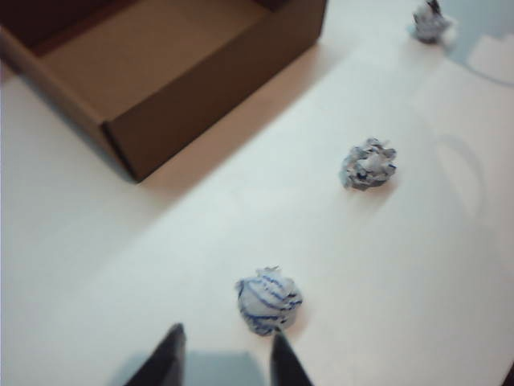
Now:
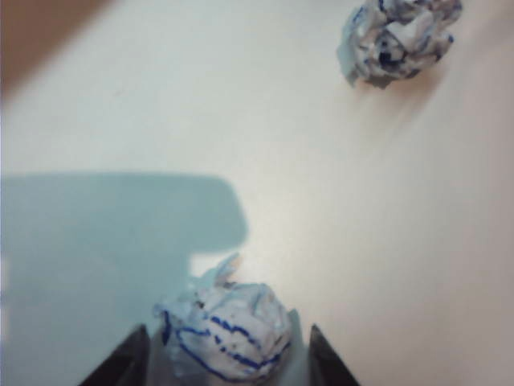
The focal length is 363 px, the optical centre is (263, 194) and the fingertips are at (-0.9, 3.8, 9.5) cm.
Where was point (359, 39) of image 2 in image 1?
[346, 167]
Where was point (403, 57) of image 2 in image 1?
[366, 174]
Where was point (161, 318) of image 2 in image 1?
[238, 287]
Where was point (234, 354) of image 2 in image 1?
[271, 292]
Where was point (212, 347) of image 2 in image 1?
[262, 288]
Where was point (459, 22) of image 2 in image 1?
[397, 158]
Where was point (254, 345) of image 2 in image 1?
[281, 288]
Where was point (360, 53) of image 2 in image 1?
[347, 173]
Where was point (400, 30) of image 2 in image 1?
[362, 162]
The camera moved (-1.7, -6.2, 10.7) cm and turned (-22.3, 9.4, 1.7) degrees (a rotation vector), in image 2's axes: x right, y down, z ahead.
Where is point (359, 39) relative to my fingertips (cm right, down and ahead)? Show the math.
Match in image 1: (346, 167)
Lens distortion: small
Corrected for the turn = (346, 167) rotated by (22.3, -9.4, -1.7) degrees = (287, 13)
Disparity in x = 287 - 359 = -72 px
Pixels from centre = 287 - 263 = 24 px
Depth = (focal length * move right - pixels from centre * move ahead) / disparity = (363 * (-1.7) - 24 * 10.7) / (-72) = (-617.1 - 256.8) / (-72) = -873.9 / (-72) = 12.1 cm
Right of the camera = (x - centre x) * depth / focal length = (359 - 263) * 12.1 / 363 = 3.2 cm
Down from the camera = (y - centre y) * depth / focal length = (39 - 194) * 12.1 / 363 = -5.2 cm
Offset = (right, down, depth) - fingertips = (3.2, -5.2, 12.1) - (-0.9, 3.8, 9.5) = (4.1, -9.0, 2.6) cm
Between the fingers? no
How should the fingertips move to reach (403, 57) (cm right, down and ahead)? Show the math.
Match in image 1: (366, 174)
Lens distortion: small
Corrected for the turn = (366, 174) rotated by (22.3, -9.4, -1.7) degrees = (308, 22)
Disparity in x = 308 - 403 = -95 px
Pixels from centre = 308 - 263 = 45 px
Depth = (focal length * move right - pixels from centre * move ahead) / disparity = (363 * (-1.7) - 45 * 10.7) / (-95) = (-617.1 - 481.5) / (-95) = -1098.6 / (-95) = 11.6 cm
Right of the camera = (x - centre x) * depth / focal length = (403 - 263) * 11.6 / 363 = 4.5 cm
Down from the camera = (y - centre y) * depth / focal length = (57 - 194) * 11.6 / 363 = -4.4 cm
Offset = (right, down, depth) - fingertips = (4.5, -4.4, 11.6) - (-0.9, 3.8, 9.5) = (5.4, -8.2, 2.1) cm
Between the fingers? no
